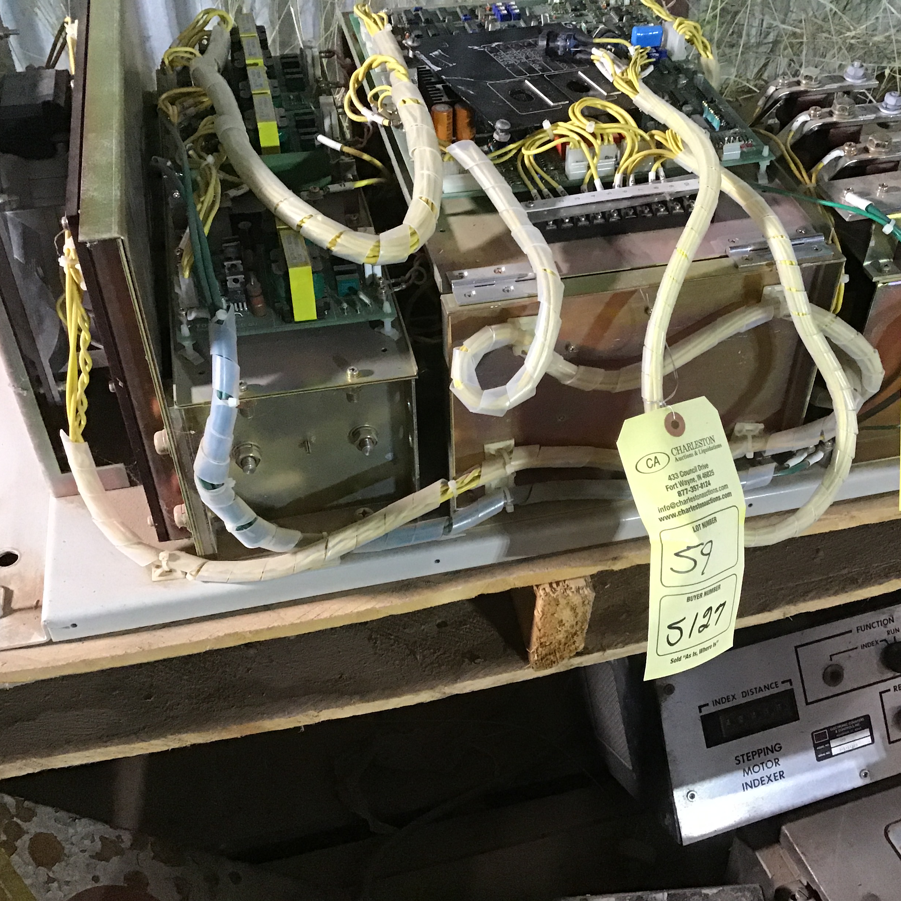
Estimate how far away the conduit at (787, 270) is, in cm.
67.8
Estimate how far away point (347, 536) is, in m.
0.62
